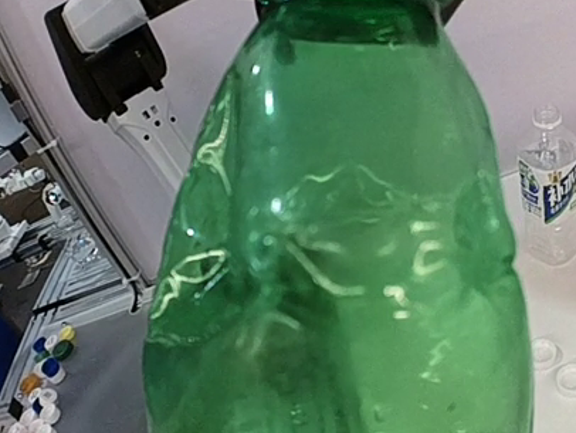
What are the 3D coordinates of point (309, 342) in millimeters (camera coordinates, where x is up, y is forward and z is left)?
(-15, 55, -2)

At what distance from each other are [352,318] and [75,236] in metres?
1.18

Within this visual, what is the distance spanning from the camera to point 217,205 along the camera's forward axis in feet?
0.22

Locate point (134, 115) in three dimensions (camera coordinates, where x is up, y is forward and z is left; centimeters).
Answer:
(9.9, 46.3, 15.5)

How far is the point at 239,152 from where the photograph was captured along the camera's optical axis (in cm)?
6.6

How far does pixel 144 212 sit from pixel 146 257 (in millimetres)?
88

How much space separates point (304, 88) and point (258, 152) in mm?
10

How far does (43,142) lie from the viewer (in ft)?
2.18

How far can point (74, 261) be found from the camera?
1016mm

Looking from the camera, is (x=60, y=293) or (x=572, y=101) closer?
(x=572, y=101)

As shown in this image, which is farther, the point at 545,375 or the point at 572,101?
the point at 572,101

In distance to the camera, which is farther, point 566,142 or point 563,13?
point 563,13

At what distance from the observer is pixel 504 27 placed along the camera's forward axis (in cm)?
62.8

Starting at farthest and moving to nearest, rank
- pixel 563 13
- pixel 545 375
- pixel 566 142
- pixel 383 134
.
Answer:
pixel 563 13, pixel 566 142, pixel 545 375, pixel 383 134

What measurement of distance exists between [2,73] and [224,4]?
33.8 cm

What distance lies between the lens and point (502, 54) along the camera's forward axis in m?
0.65

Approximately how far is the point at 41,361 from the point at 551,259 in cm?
77.9

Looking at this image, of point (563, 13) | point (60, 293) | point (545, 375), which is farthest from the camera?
point (60, 293)

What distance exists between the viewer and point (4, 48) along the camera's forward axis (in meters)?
0.59

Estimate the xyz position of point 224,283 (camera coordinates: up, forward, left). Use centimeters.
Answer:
(-0.9, 6.2, 0.8)

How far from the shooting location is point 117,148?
70.3 cm

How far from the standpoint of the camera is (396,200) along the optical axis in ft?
0.19

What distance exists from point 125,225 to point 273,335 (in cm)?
75.9
